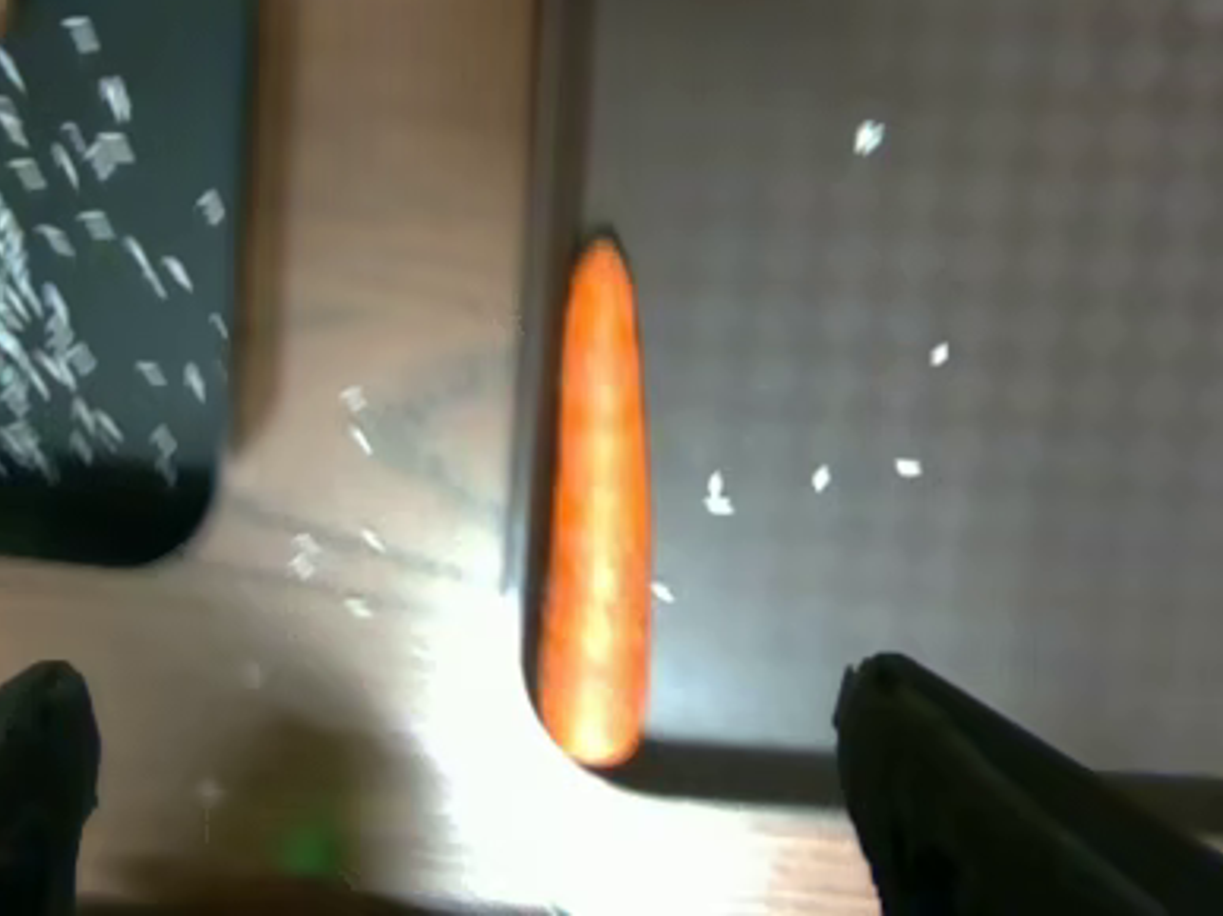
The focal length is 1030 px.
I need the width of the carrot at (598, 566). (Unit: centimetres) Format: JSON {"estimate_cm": 2.4}
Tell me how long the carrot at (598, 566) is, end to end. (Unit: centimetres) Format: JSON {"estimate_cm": 13.7}
